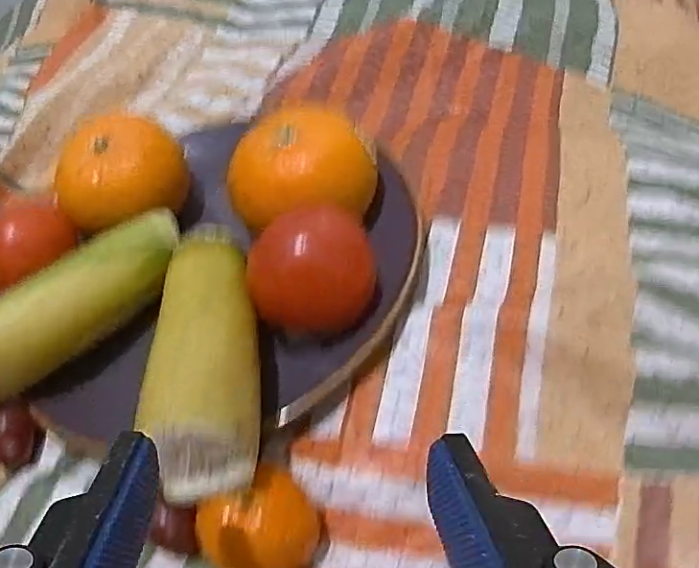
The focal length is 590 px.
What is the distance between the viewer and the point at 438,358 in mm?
207

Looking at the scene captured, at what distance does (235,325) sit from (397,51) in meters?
0.239

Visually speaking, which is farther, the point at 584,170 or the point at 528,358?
the point at 584,170

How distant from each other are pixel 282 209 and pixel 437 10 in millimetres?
224

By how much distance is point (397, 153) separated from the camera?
29.4cm

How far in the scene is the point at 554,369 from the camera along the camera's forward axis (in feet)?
0.647

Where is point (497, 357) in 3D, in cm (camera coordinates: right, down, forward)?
(5.2, 2.5, 20.4)

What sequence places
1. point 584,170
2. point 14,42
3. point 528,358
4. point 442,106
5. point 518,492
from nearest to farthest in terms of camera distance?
point 518,492, point 528,358, point 584,170, point 442,106, point 14,42

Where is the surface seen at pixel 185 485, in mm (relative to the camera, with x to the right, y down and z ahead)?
(-46, 57, 156)

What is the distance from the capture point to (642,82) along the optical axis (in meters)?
0.352

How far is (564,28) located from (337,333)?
0.287 meters

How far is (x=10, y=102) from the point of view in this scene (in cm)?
41.8

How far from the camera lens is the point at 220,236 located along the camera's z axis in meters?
0.231

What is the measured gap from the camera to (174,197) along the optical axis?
0.869ft

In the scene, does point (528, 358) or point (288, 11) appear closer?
point (528, 358)

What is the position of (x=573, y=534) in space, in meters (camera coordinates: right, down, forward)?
(0.074, 0.079, 0.170)

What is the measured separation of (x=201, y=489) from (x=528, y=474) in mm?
104

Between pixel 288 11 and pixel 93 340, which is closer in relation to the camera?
pixel 93 340

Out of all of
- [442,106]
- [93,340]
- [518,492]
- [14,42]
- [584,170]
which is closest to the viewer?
[518,492]

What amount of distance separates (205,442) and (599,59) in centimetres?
35.2

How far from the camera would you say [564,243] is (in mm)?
241

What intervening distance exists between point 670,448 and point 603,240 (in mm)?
95

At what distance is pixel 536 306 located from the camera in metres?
0.207
